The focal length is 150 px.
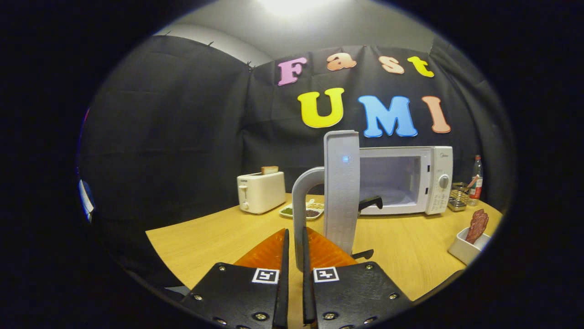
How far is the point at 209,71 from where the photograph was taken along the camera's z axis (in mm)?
674

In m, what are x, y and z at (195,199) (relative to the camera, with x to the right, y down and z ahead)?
(-0.568, 0.185, 0.683)

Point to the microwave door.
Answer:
(341, 192)

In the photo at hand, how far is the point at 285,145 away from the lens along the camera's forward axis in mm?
939

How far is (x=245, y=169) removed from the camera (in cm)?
101.3

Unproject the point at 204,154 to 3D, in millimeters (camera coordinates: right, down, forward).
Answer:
(-541, -106, 757)

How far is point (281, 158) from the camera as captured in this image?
94.9 centimetres

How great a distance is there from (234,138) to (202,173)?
1.194 feet

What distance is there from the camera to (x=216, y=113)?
0.813 m

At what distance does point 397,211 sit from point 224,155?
37.64 inches

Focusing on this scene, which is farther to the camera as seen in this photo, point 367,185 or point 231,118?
point 231,118

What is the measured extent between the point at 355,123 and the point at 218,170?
88.1 cm

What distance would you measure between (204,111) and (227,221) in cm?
76.2

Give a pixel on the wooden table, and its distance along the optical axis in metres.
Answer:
(410, 242), 0.226 metres

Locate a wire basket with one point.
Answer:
(459, 196)

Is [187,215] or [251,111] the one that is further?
[251,111]

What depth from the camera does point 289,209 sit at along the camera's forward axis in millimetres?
546

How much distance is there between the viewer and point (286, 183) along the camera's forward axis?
3.081 feet

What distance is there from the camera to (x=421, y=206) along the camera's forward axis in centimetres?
31.3

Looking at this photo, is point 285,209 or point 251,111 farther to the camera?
point 251,111
